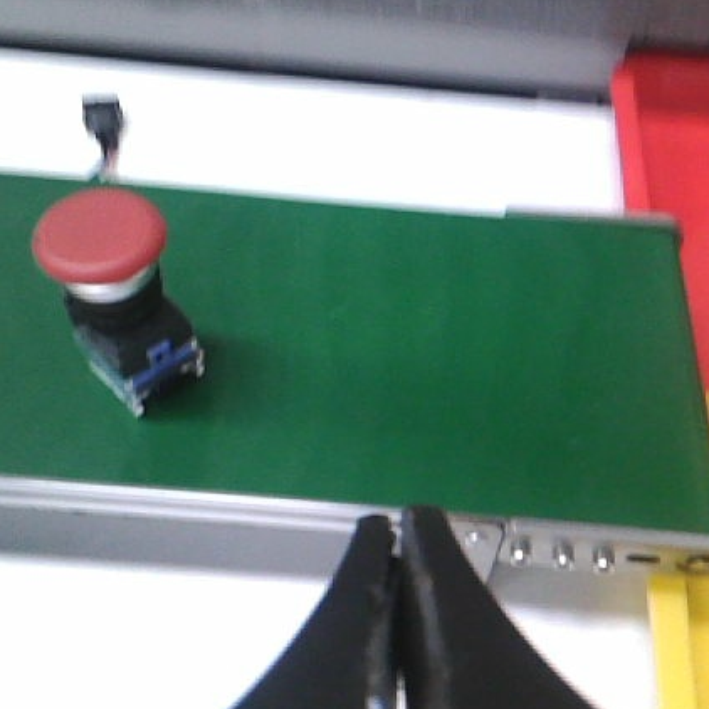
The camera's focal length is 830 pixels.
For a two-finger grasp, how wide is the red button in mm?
38 millimeters
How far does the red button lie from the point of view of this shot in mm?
249 millimeters
